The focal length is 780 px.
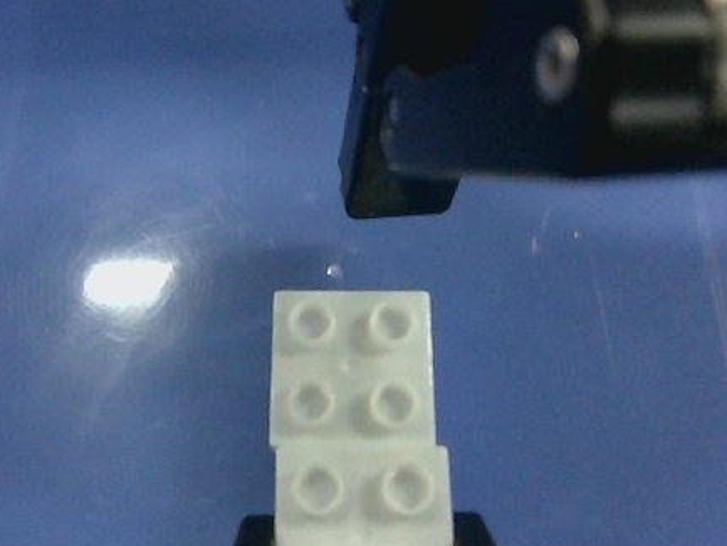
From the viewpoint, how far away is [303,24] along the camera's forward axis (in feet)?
0.680

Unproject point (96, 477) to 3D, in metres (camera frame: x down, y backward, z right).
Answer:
(0.044, -0.164, -0.058)

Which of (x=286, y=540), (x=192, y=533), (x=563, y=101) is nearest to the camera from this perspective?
(x=563, y=101)

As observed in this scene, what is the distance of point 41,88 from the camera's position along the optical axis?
199mm

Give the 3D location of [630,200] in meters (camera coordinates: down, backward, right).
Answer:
(-0.017, -0.191, 0.063)

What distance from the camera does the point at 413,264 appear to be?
0.603ft

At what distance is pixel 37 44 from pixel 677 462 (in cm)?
18.7

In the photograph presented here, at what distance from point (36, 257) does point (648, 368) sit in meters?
0.143

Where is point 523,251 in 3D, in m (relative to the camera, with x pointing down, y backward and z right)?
(-0.005, -0.186, 0.037)

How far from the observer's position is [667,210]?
19.1 centimetres

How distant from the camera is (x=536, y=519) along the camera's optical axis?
164 millimetres

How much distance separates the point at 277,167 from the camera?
192 mm

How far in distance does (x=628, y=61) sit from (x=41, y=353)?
15.4 cm

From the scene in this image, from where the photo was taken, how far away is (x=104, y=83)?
0.200 meters

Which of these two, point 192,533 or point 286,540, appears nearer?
point 286,540

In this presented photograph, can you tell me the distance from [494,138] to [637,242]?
129mm

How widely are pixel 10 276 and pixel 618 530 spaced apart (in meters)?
0.147

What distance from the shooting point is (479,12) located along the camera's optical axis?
0.070 metres

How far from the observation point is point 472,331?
178mm

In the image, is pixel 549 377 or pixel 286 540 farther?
pixel 549 377

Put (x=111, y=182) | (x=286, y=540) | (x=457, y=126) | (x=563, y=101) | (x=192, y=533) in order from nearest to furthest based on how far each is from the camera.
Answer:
(x=563, y=101)
(x=457, y=126)
(x=286, y=540)
(x=192, y=533)
(x=111, y=182)

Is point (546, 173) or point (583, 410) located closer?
point (546, 173)

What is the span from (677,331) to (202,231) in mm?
111
